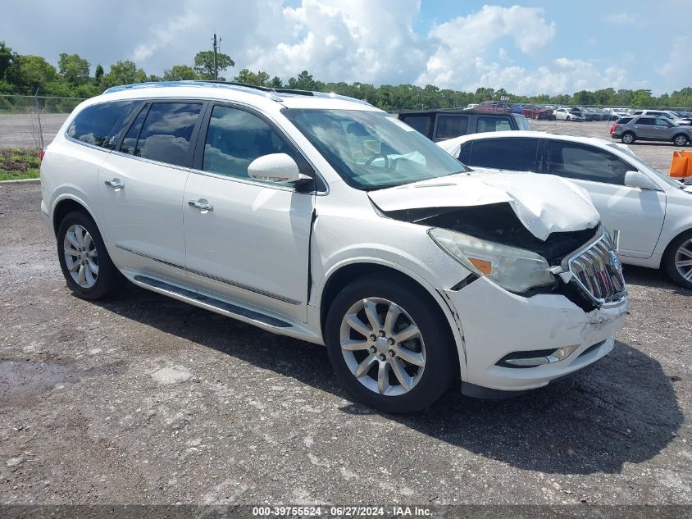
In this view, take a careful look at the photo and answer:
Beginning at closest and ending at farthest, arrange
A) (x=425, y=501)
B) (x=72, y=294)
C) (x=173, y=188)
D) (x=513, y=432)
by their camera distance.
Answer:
(x=425, y=501)
(x=513, y=432)
(x=173, y=188)
(x=72, y=294)

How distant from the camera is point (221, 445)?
3202 mm

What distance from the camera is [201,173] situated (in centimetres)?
433

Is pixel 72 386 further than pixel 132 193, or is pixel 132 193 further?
pixel 132 193

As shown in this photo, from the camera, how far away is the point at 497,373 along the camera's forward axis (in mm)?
3197

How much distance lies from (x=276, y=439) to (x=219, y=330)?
178 cm

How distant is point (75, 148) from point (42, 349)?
6.20 feet

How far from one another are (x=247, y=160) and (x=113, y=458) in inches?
82.8

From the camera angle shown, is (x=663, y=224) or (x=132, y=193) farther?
(x=663, y=224)

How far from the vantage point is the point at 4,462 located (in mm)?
3044

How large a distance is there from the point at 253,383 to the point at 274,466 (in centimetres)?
97

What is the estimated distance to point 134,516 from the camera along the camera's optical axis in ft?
8.71

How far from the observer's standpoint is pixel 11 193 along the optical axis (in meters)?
11.6

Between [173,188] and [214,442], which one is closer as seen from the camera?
[214,442]

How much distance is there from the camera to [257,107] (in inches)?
165

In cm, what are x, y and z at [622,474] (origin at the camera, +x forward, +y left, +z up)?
(301, -140, -108)

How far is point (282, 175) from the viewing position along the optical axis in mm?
3686

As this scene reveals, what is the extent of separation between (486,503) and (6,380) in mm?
3137

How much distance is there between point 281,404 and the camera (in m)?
3.67

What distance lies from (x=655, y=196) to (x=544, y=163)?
1.26m

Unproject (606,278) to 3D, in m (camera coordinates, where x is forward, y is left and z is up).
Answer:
(3.59, -1.57, -0.11)

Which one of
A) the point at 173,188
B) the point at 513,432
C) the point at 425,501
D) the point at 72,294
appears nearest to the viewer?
the point at 425,501

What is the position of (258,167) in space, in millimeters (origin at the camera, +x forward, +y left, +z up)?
(3707, 542, 571)
